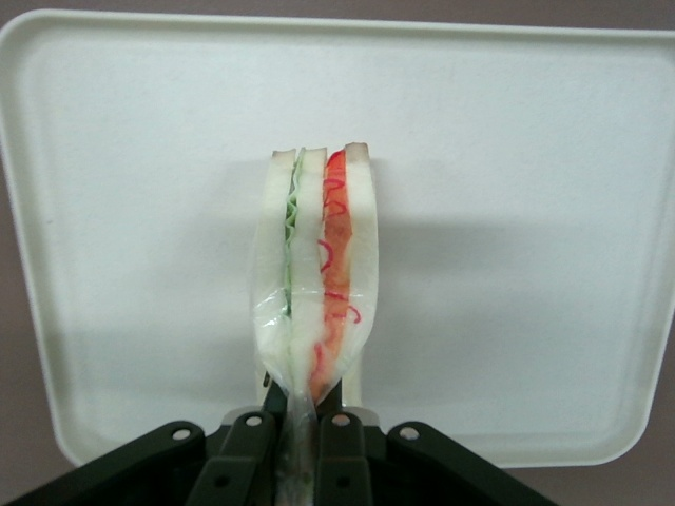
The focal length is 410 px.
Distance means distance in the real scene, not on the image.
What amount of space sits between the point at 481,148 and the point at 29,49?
0.240 metres

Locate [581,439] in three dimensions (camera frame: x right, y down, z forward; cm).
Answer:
(16.7, 12.5, 28.1)

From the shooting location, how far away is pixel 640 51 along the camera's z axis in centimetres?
22.0

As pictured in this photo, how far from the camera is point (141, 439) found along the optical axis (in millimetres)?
108

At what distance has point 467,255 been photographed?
0.244 metres

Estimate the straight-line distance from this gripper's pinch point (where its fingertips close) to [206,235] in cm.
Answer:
11.6

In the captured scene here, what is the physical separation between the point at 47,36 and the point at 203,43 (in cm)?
7.6

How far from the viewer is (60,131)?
21.6 cm

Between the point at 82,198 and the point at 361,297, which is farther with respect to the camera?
the point at 82,198

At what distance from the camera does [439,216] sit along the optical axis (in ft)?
0.779

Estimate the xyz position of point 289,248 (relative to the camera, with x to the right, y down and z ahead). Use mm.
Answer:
(-19, -4, 150)

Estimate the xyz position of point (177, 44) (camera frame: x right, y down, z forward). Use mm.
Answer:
(-83, -110, 208)

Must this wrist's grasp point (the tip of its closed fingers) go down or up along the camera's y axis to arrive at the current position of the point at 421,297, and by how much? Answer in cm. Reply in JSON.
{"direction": "up", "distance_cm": 2.8}

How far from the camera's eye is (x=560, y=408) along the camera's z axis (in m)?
0.274

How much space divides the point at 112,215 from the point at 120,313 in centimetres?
5.9

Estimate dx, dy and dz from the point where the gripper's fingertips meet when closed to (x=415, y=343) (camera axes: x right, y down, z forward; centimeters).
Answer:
(5.9, 0.1, 9.3)

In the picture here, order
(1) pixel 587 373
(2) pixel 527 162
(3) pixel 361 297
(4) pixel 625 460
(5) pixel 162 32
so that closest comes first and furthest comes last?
(3) pixel 361 297
(5) pixel 162 32
(2) pixel 527 162
(1) pixel 587 373
(4) pixel 625 460

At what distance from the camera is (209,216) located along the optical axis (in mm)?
232

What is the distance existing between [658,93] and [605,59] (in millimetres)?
37

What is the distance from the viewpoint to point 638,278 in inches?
9.98

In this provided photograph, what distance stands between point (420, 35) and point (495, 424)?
24.5cm

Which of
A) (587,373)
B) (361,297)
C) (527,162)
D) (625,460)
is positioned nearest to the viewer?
(361,297)

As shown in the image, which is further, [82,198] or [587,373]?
[587,373]

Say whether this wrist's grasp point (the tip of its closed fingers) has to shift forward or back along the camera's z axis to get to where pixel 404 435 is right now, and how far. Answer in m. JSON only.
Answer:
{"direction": "back", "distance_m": 0.055}

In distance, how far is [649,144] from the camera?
23.3 cm

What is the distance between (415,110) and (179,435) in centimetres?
19.1

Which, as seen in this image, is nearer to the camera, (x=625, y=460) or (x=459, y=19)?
(x=459, y=19)
